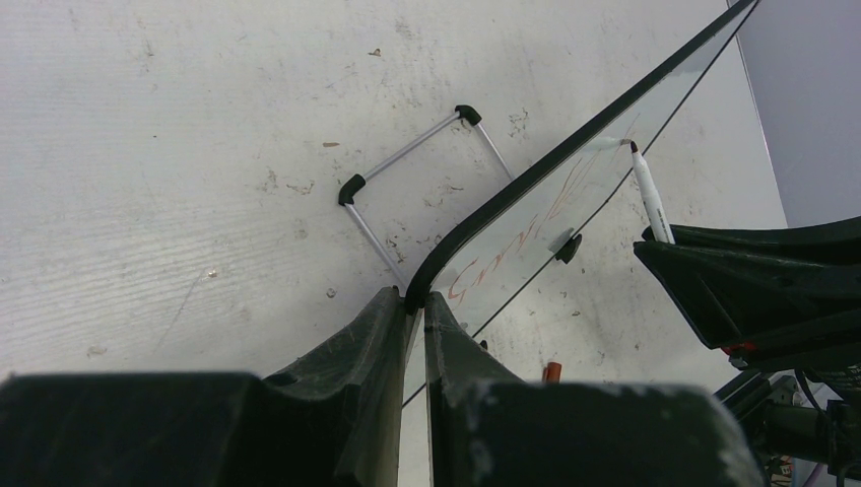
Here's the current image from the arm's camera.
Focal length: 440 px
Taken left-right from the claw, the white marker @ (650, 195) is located 14.2 centimeters to the right.
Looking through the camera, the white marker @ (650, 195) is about 27.2 centimeters away.
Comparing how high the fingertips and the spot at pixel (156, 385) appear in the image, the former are higher.
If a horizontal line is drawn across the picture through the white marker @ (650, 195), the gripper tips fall below it.
